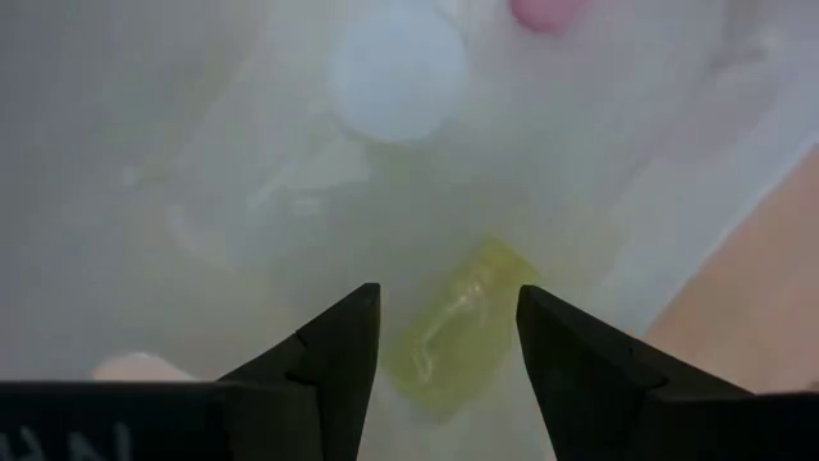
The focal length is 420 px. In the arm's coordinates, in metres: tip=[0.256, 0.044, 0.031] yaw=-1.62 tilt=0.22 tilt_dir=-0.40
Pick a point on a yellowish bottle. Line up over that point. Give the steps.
Yellowish bottle: at (460, 325)
Spot straight below the gripper: (434, 273)
Error right in the image ≈ 0.010 m
Error up in the image ≈ -0.020 m
Image right, in the arm's axes = (cos(yaw), sin(yaw)) = (cos(-1.62), sin(-1.62)) = (-0.049, -0.999)
Image up, in the arm's axes = (-sin(yaw), cos(yaw)) = (0.999, -0.049)
Move = error right × image right + error up × image up = 0.010 × (-0.049, -0.999) + (-0.020) × (0.999, -0.049) = (-0.020, -0.009) m
Goal = tip + move = (0.256, 0.044) + (-0.020, -0.009) = (0.236, 0.035) m
Distance to move = √((-0.020)² + (-0.009)²) = 0.022 m
Lined up before the move (within 0.02 m)? 0.022 ≥ 0.02, so no
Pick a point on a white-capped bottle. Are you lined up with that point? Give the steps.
White-capped bottle: at (394, 67)
Spot straight below the gripper: (434, 273)
Error right in the image ≈ -0.013 m
Error up in the image ≈ 0.068 m
Image right, in the arm's axes = (cos(yaw), sin(yaw)) = (cos(-1.62), sin(-1.62)) = (-0.049, -0.999)
Image up, in the arm's axes = (-sin(yaw), cos(yaw)) = (0.999, -0.049)
Move = error right × image right + error up × image up = -0.013 × (-0.049, -0.999) + 0.068 × (0.999, -0.049) = (0.069, 0.010) m
Goal = tip + move = (0.256, 0.044) + (0.069, 0.010) = (0.325, 0.054) m
Distance to move = √(0.069² + 0.010²) = 0.070 m
Lined up (within 0.02 m)? 0.070 ≥ 0.02, so no
